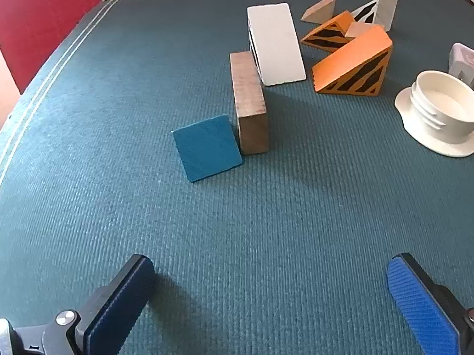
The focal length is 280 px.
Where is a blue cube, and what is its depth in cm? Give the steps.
Pixel: (205, 145)
Opposite edges: (179, 157), (234, 139)
Size in the image = sqrt((234 - 179)^2 + (157 - 139)^2) = 58 px
Physical size ≈ 2.9 cm
Distance = focal length * physical size / size in the image = 280 * 2.9 / 58 = 14.0 cm
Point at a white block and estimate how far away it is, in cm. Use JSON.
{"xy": [274, 46], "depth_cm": 17.7}
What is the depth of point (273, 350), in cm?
9.4
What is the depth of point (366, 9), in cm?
21.4
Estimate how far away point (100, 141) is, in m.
0.159
